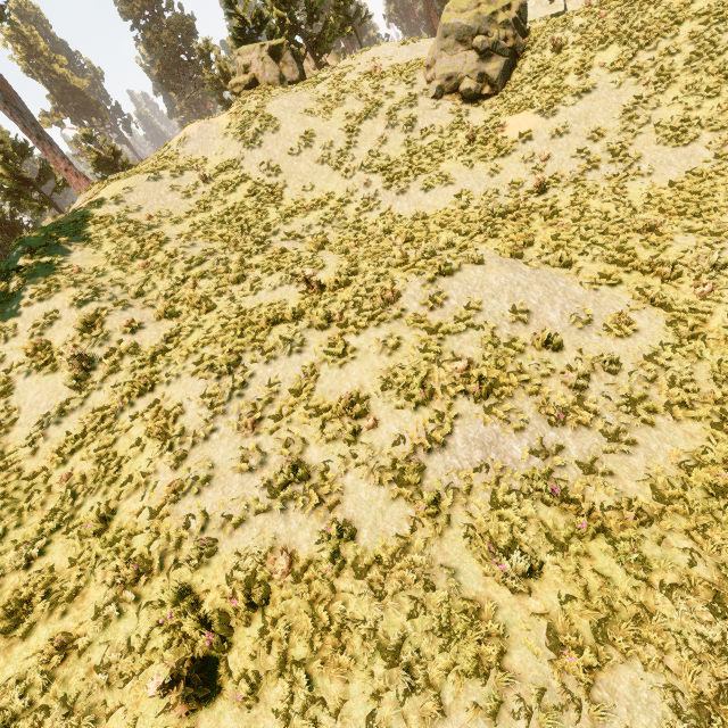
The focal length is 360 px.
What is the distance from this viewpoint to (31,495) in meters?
7.93

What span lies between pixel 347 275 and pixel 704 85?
1576cm

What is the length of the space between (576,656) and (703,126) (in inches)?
708

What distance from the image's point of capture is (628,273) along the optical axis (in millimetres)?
10180

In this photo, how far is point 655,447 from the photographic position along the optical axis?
277 inches

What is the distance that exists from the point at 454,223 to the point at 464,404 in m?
8.07

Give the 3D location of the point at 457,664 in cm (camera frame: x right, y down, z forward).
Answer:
(121, 387, 468)

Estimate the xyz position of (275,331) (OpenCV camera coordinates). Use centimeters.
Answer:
(-236, -87, 975)

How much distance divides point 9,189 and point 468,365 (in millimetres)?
50049

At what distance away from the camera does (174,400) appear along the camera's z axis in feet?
28.8

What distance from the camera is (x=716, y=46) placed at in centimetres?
1402

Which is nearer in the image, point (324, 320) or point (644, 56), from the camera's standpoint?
point (324, 320)

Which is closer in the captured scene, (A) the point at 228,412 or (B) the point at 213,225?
(A) the point at 228,412

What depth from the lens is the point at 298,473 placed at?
686cm

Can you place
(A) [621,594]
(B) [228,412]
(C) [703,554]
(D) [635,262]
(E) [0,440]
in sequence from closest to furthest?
(A) [621,594] < (C) [703,554] < (B) [228,412] < (E) [0,440] < (D) [635,262]

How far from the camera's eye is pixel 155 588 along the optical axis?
6.05 metres

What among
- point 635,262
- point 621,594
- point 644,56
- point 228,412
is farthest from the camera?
point 644,56

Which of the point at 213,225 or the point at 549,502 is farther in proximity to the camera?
the point at 213,225

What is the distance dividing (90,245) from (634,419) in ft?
59.4

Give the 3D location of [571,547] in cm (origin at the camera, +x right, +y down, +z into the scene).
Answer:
(322, 285, 565)

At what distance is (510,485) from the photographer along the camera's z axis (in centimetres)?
654

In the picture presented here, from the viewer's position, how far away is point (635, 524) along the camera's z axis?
5863 mm

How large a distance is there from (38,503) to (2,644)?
2.79 meters
